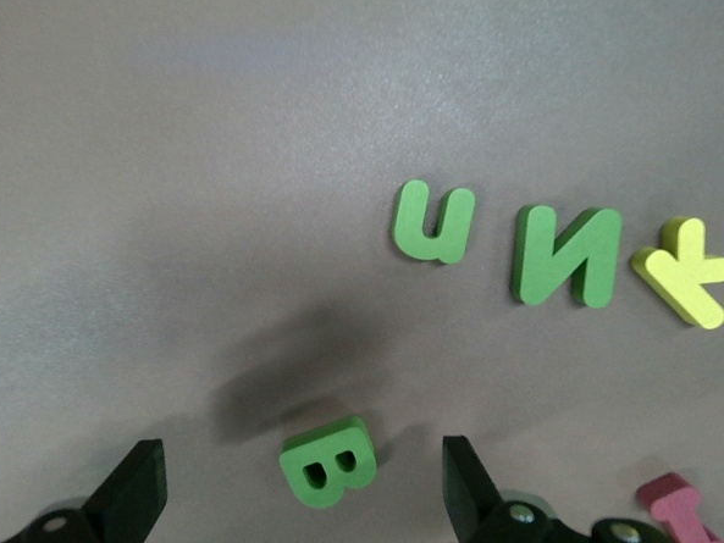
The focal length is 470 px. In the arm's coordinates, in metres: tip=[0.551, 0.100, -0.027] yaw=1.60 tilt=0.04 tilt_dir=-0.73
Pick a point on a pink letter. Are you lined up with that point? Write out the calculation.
Pink letter: at (683, 514)
Where the gripper would land: (305, 443)
Offset right in the picture ≈ 0.122 m
Offset up in the picture ≈ -0.018 m
Picture right, in the arm's axes = (cos(yaw), sin(yaw)) = (cos(1.60), sin(1.60)) = (-0.029, 1.000)
Picture up, in the arm's axes = (-sin(yaw), cos(yaw)) = (-1.000, -0.029)
Move = offset right · picture right + offset up · picture up = 0.122 · (-0.029, 1.000) + (-0.018) · (-1.000, -0.029) = (0.014, 0.123) m
Target = tip + move = (0.551, 0.100) + (0.014, 0.123) = (0.565, 0.223) m
Distance to move = √(0.014² + 0.123²) = 0.124 m
Lined up (within 0.02 m)? 0.124 ≥ 0.02, so no
